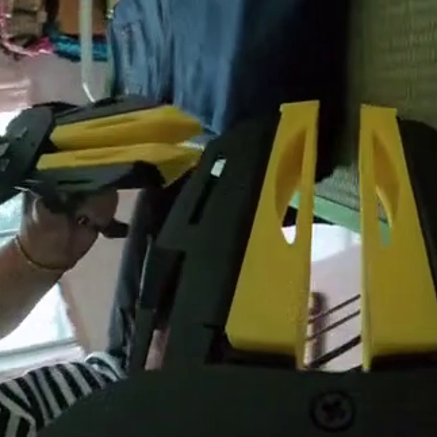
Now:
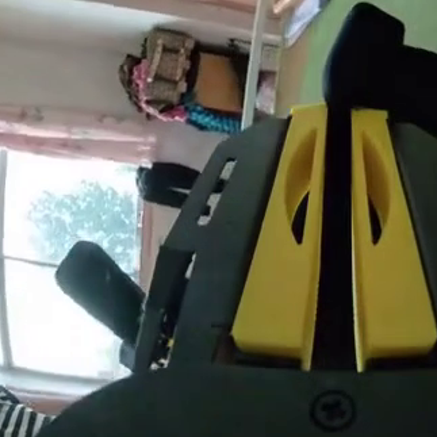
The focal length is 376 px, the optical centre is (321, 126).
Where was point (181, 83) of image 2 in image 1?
[41, 12]
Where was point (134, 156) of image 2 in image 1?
[12, 103]
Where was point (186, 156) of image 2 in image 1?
[63, 91]
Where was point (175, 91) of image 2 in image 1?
[36, 22]
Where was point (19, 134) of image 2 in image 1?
out of view
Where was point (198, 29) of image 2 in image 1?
out of view
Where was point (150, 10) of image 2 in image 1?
out of view
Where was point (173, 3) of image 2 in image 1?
out of view
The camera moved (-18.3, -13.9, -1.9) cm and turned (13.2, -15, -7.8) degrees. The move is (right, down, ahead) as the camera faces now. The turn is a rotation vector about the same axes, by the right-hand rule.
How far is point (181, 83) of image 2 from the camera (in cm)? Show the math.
Match in image 1: (41, 12)
Lens distortion: too large to triangulate
Depth by eye ≈ 293.0 cm
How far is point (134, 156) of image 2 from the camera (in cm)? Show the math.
Match in image 1: (12, 103)
Lens distortion: too large to triangulate
Depth by eye ≈ 348.1 cm
